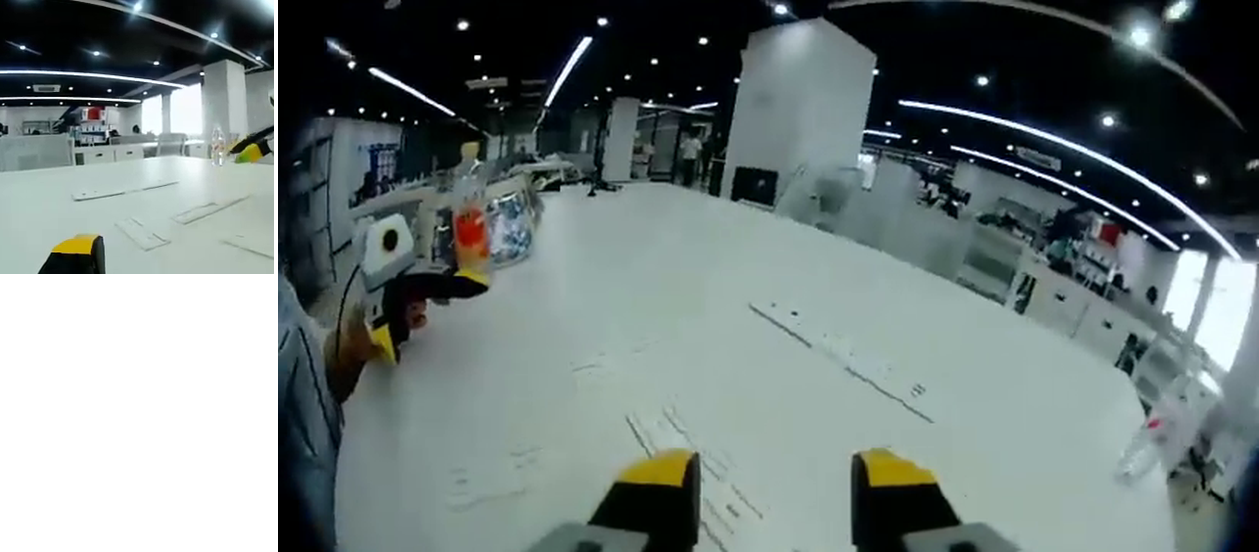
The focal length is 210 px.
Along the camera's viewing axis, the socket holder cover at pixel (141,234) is 0.28 m out.
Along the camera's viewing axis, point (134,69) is 5.19 m out.
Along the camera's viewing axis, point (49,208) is 0.39 m out.
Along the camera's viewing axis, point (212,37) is 3.18 m out.
